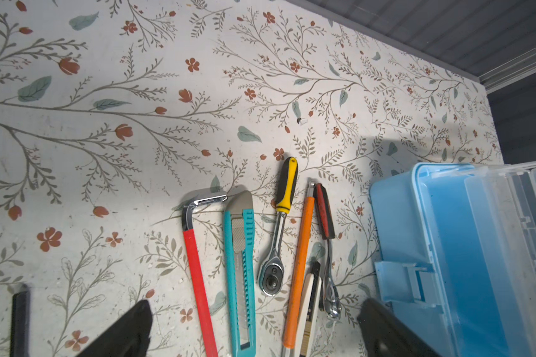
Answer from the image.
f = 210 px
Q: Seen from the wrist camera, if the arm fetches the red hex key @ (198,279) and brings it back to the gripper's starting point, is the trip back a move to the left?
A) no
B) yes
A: A
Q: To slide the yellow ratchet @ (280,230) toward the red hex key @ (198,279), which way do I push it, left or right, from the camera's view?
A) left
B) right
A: A
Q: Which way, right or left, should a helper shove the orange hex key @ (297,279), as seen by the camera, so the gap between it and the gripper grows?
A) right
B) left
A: A
